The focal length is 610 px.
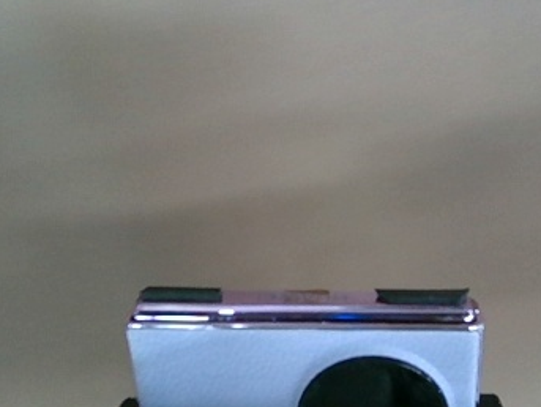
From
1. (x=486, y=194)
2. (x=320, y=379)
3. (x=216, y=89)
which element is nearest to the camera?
(x=320, y=379)

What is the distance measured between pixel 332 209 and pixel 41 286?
124 millimetres

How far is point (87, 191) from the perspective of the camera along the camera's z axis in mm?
255

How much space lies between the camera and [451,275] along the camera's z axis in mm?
282

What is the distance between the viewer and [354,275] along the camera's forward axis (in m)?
0.28

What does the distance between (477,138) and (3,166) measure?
0.633 feet

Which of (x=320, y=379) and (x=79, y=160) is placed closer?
(x=320, y=379)

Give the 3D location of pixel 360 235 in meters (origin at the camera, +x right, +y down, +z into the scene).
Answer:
(0.041, 0.014, 0.271)

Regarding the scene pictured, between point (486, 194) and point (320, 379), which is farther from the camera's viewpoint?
point (486, 194)

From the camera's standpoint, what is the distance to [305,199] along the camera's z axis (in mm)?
263

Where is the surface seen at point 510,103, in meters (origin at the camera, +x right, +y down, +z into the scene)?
(0.105, -0.044, 0.255)

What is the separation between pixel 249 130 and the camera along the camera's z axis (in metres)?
0.25

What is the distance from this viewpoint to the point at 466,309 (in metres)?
0.12

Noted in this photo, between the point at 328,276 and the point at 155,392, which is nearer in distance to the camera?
the point at 155,392

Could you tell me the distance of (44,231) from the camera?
259 millimetres

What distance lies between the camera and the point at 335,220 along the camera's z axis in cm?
26.8

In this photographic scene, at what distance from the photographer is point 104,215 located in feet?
0.85

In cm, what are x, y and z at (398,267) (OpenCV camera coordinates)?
(5.9, 3.0, 27.9)

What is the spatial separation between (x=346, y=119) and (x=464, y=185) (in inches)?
2.50

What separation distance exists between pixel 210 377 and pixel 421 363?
0.147ft

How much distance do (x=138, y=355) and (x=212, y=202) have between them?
13.0cm

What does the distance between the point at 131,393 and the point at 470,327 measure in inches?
8.11

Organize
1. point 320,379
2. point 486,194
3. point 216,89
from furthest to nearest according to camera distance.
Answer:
point 486,194 → point 216,89 → point 320,379
